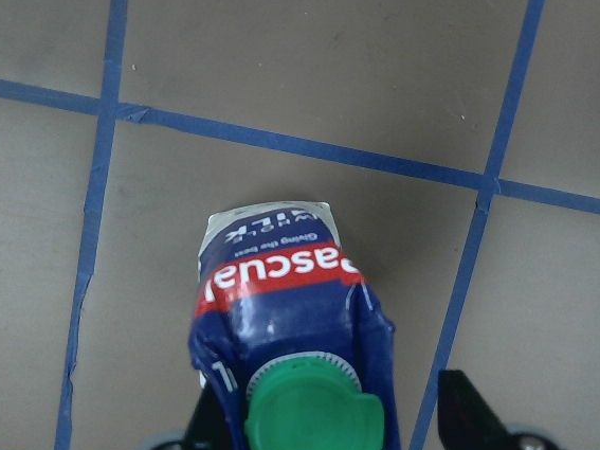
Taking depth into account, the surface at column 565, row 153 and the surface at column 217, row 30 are 22.9 cm apart.
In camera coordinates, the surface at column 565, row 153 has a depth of 31.3 cm.
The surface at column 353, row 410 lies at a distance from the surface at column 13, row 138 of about 26.1 cm.
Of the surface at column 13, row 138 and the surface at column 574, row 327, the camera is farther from the surface at column 574, row 327.
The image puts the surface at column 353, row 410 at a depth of 12.5 cm.
